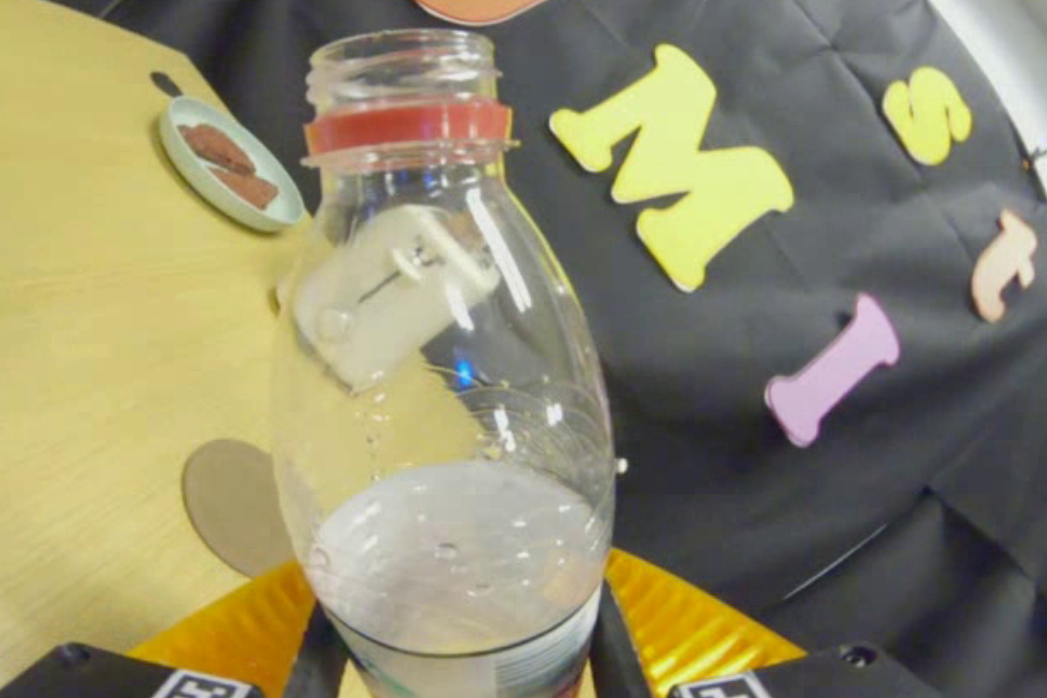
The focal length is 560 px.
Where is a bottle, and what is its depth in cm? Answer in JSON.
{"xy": [443, 442], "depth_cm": 8.2}
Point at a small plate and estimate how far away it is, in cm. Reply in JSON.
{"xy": [185, 113], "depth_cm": 53.1}
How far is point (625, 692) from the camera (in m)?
0.079
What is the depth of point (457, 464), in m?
0.082
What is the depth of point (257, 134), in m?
0.756
